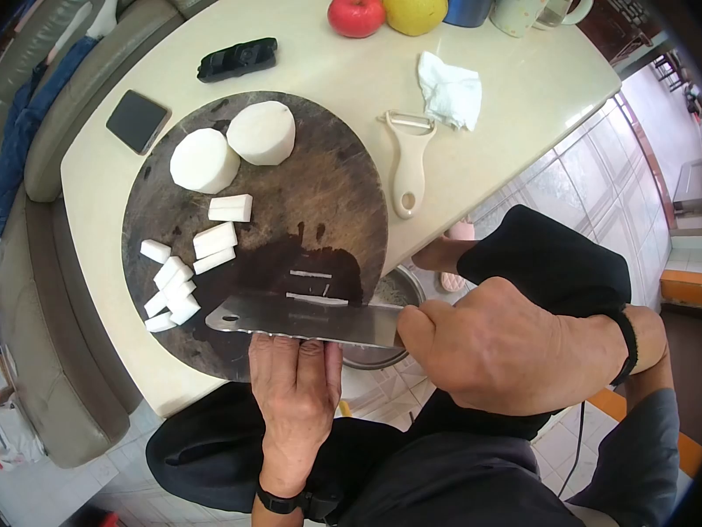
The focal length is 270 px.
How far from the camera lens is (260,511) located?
20.4 centimetres

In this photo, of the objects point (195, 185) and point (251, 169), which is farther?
point (251, 169)

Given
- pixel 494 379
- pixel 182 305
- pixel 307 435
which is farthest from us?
pixel 182 305

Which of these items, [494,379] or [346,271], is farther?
[346,271]

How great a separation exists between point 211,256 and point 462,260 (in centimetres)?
39.2

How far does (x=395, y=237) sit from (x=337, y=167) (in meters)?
0.092

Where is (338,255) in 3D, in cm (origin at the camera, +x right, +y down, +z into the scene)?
(-1.1, -0.7, 23.9)

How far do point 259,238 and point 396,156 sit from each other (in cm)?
16.8

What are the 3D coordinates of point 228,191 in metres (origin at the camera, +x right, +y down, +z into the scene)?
(-0.120, -0.073, 0.242)

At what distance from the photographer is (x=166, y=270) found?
231mm

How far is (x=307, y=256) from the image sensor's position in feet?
0.787

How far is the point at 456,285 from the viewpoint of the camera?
73.1 cm

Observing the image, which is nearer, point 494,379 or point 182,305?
point 494,379

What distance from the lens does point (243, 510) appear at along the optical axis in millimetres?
229

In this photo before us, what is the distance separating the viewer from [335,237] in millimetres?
239

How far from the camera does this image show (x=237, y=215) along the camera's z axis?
227 mm

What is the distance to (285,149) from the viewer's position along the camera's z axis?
0.215 meters

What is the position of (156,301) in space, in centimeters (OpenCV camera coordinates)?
(-20.7, 3.9, 23.2)

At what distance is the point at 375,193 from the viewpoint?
9.31 inches

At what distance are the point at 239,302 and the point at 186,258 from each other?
7.8 centimetres

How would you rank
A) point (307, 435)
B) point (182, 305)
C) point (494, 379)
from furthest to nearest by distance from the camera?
1. point (182, 305)
2. point (307, 435)
3. point (494, 379)

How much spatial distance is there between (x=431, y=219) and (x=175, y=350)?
31.5 centimetres

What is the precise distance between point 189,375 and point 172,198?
0.222 meters
